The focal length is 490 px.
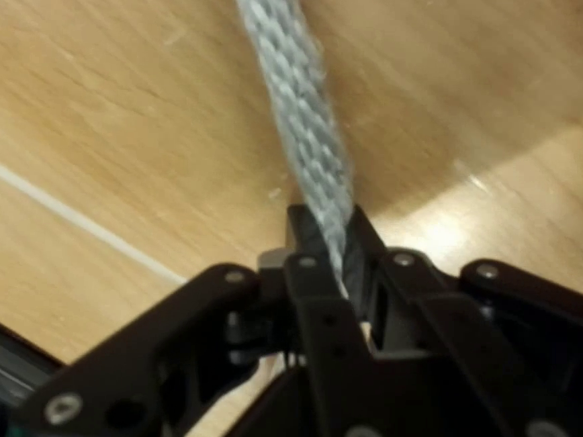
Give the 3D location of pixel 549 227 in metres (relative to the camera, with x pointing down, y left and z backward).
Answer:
(0.003, -0.085, -0.169)

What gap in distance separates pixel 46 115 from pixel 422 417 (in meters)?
0.138

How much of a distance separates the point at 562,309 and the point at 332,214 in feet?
0.220

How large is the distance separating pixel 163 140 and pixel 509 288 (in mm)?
107

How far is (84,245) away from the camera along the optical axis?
169 millimetres

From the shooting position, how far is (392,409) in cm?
7.4

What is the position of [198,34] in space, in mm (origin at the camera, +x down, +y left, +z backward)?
(-54, 27, -144)

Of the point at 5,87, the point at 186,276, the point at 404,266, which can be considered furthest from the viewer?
the point at 186,276

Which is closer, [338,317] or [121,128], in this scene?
[338,317]

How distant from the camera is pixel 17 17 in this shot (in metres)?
0.141

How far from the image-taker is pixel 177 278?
175 millimetres

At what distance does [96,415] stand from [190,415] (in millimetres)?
25

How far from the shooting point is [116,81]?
0.148m

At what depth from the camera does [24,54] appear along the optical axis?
0.475 feet

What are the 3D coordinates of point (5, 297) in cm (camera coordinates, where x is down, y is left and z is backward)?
(2.9, 10.7, -17.7)

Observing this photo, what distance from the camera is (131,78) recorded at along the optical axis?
0.148m

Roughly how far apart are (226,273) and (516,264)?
108 millimetres

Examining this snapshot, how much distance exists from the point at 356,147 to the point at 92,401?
0.108m

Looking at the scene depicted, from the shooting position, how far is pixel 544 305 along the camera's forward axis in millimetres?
112

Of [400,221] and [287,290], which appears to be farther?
[400,221]

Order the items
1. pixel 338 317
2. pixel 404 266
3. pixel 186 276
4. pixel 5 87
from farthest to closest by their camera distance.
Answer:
pixel 186 276
pixel 5 87
pixel 404 266
pixel 338 317

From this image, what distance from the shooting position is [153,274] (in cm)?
17.4
